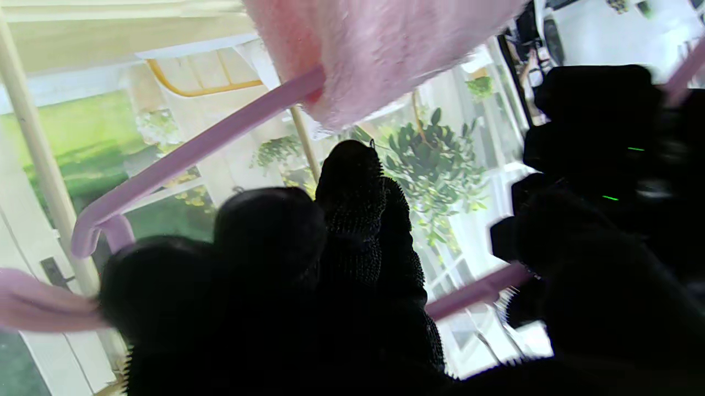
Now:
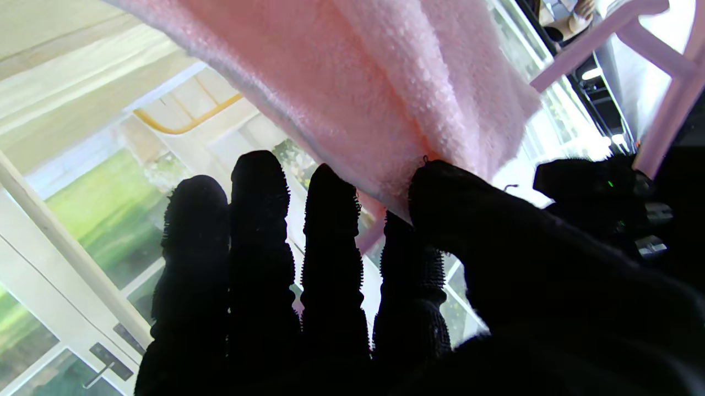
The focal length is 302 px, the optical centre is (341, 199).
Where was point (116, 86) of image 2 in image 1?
[144, 26]
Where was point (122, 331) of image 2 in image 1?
[48, 268]
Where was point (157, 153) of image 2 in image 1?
[155, 106]
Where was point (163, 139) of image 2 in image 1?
[166, 96]
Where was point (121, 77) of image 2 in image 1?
[152, 19]
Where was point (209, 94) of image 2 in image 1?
[225, 72]
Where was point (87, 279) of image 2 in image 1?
[43, 184]
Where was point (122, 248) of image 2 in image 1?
[83, 184]
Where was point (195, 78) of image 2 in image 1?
[218, 54]
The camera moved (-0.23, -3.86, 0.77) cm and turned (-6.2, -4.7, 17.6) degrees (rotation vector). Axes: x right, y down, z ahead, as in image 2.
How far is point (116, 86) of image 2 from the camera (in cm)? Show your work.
In image 1: (144, 26)
Lens distortion: small
With the camera's turn undone = (144, 26) rotated by (6.2, 4.7, -17.6) degrees = (120, 58)
Parallax in y = 58 − 86 = -28 px
Pixels from centre = 58 − 199 = -141 px
Depth = (focal length × move down − pixels from centre × move ahead) / parallax = (302 × (-3.86) − (-141) × 0.77) / (-28) = (-1165.72 − (-108.57)) / (-28) = -1057.15 / (-28) = 37.8 cm
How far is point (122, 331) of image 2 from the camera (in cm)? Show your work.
In image 1: (48, 268)
Lens distortion: small
With the camera's turn undone = (48, 268) rotated by (6.2, 4.7, -17.6) degrees = (126, 304)
Parallax in y = 304 − 331 = -27 px
Pixels from centre = 304 − 199 = 105 px
Depth = (focal length × move down − pixels from centre × move ahead) / parallax = (302 × (-3.86) − 105 × 0.77) / (-27) = (-1165.72 − 80.85) / (-27) = -1246.57 / (-27) = 46.2 cm
